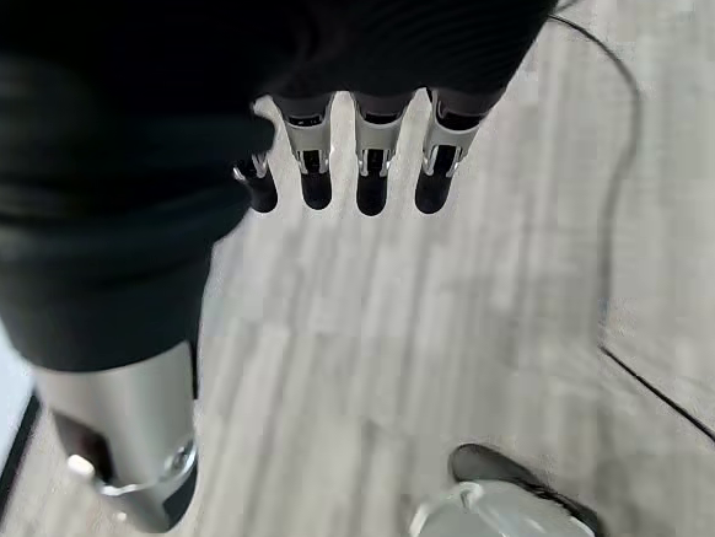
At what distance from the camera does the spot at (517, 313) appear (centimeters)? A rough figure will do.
62 centimeters

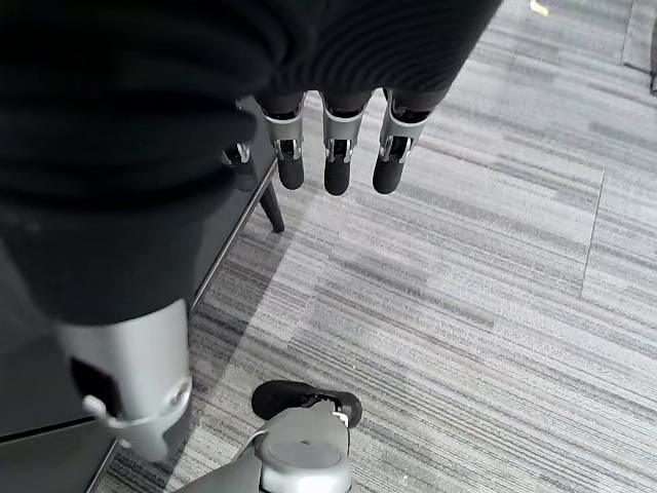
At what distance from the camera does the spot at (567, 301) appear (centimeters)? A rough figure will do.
60 centimeters

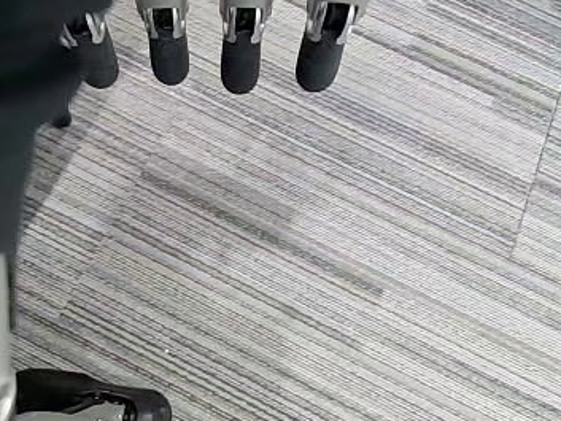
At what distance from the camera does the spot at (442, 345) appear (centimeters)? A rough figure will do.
63 centimeters

